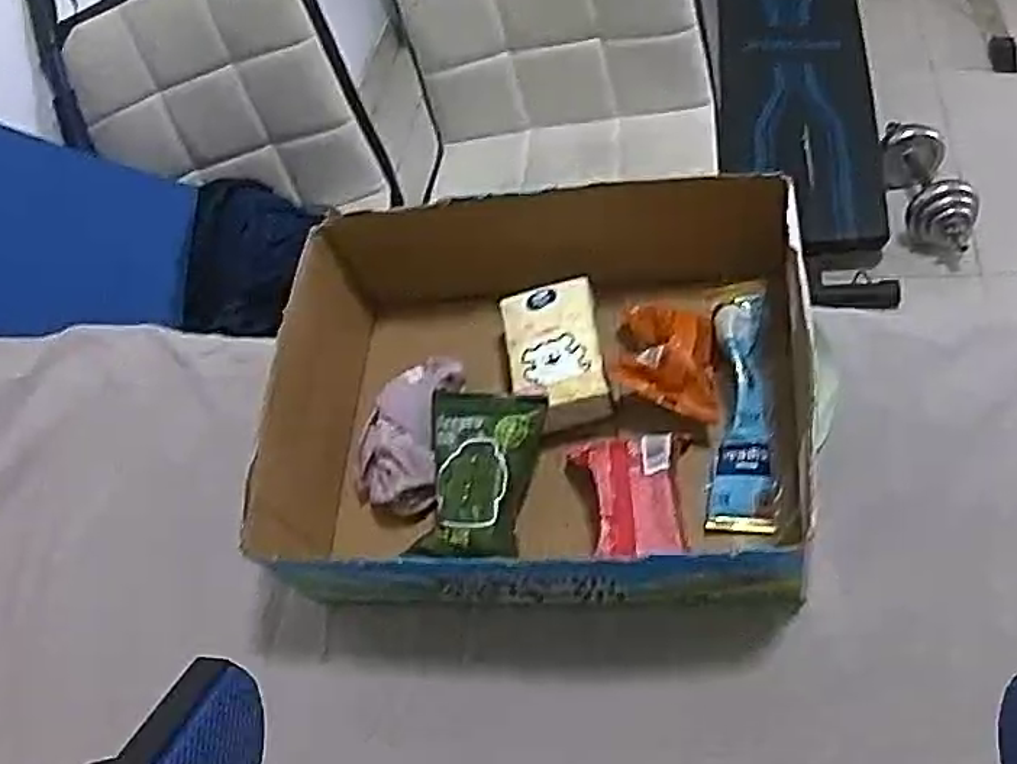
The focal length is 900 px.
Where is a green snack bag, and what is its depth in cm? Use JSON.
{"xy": [477, 476], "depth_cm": 55.7}
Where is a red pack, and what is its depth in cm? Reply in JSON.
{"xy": [636, 497], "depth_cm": 54.8}
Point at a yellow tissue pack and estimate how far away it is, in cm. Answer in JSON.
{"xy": [552, 338], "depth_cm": 60.0}
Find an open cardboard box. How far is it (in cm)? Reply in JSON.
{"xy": [303, 357], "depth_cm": 58.2}
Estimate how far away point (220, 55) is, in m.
1.029
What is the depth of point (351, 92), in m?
1.120
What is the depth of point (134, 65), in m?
1.009
